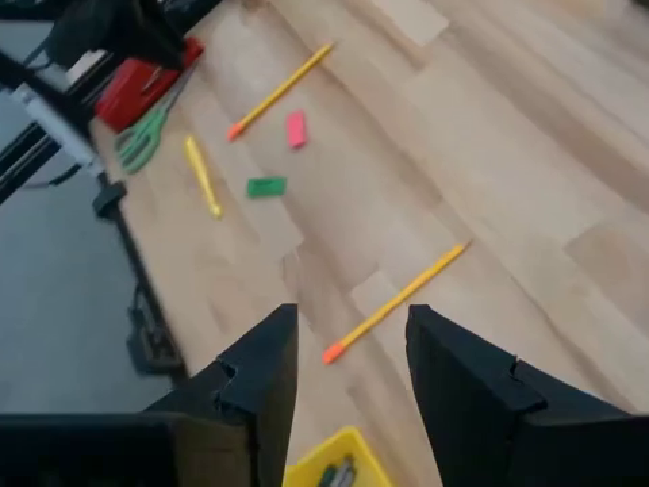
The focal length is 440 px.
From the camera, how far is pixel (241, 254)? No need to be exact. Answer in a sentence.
The camera sees pixel (241, 254) at a depth of 0.5 m.
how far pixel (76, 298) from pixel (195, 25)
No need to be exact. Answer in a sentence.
Measured in 3D, the distance from pixel (76, 298) to pixel (195, 25) is 1.5 m.
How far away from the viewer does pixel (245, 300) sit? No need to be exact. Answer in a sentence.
From where the picture was taken, pixel (245, 300) is about 0.5 m away.
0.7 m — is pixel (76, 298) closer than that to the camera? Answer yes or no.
No.
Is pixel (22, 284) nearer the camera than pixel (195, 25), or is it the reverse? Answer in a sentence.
Comparing pixel (22, 284) with pixel (195, 25), the nearer to the camera is pixel (195, 25).
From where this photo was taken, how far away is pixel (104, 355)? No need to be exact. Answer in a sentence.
The camera is separated from pixel (104, 355) by 1.6 m.
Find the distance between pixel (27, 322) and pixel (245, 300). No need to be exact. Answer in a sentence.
Going straight from pixel (27, 322) to pixel (245, 300) covers 1.8 m.
